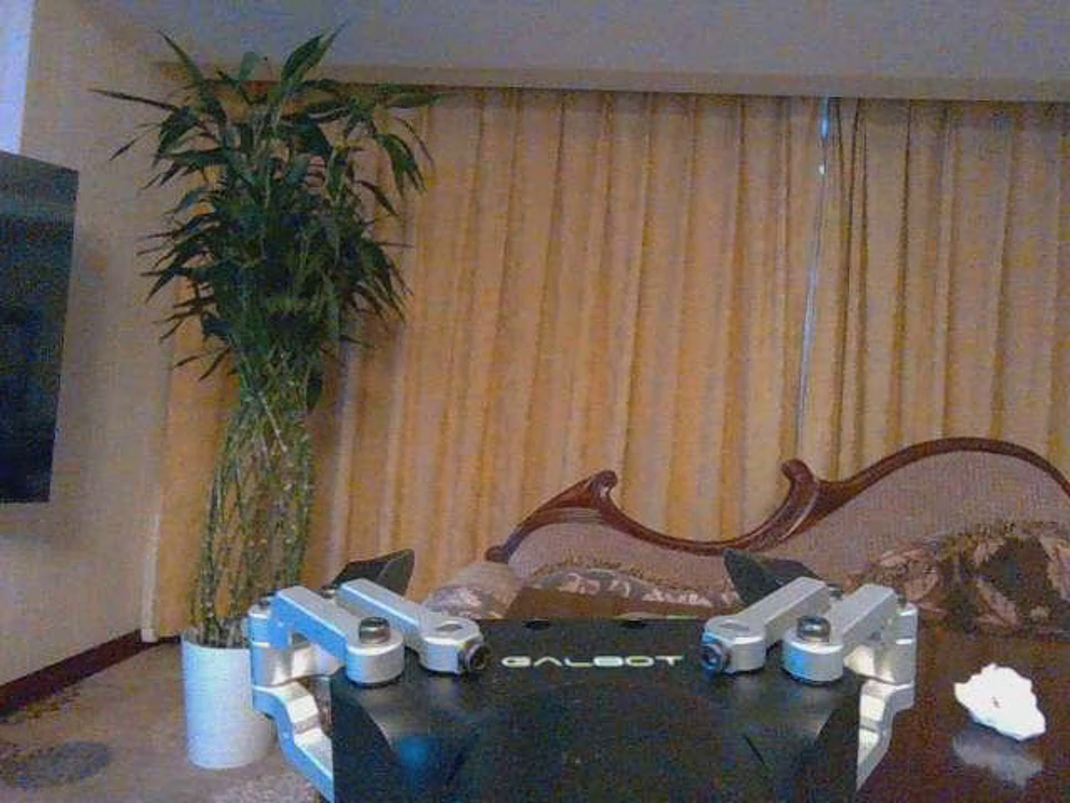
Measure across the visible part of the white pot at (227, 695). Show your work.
Physical span ≈ 33.7 cm
Opposite edges: (224, 648), (233, 767)
Span in the image = √((233 − 224)² + (767 − 648)²) = 119 px
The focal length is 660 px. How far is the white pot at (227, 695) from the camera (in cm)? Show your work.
Depth = focal length × physical span ÷ span in the image = 660 × 33.7 ÷ 119 = 186.9 cm
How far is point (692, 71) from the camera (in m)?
2.312
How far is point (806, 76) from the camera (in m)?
2.285
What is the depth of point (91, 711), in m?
2.091
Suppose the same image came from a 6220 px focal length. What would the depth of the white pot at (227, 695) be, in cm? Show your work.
Depth = focal length × physical span ÷ span in the image = 6220 × 33.7 ÷ 119 = 1761.5 cm
